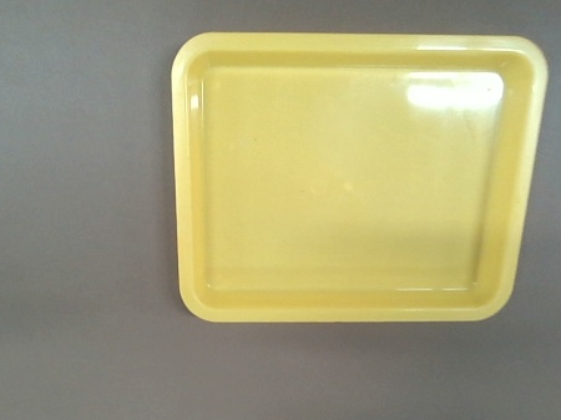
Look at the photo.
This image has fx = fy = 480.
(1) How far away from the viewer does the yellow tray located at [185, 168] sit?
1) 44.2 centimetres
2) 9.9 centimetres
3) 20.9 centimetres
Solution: 1) 44.2 centimetres
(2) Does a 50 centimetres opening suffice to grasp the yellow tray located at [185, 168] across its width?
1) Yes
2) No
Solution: 1) Yes
